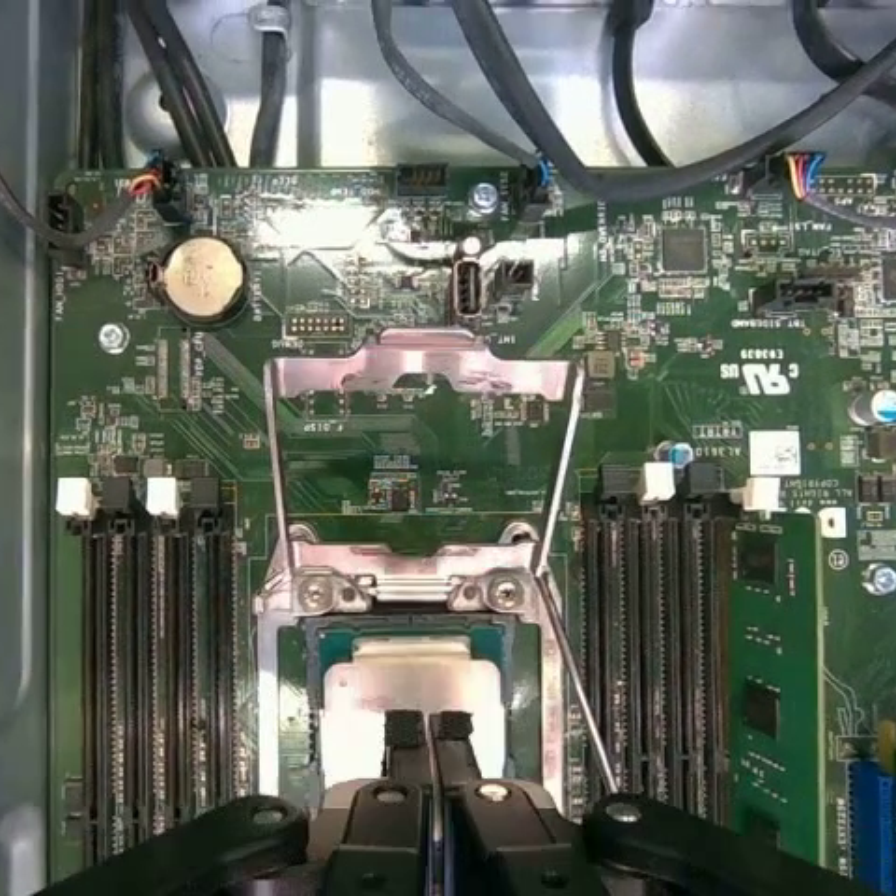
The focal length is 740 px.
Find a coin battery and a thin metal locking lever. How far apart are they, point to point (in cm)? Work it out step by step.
Coin battery: pixel (202, 280), depth ≈ 18.2 cm
Thin metal locking lever: pixel (574, 671), depth ≈ 18.4 cm
Difference in the image plane ≈ 13.3 cm
Depth difference = 18.4 − 18.2 = 0.2 cm
Straight-line distance = √(difference in the image plane² + depth difference²) = √(13.3² + 0.2²) = 13.3 cm
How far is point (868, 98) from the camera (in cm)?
20.1
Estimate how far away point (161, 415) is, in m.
0.187
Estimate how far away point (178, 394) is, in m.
0.187
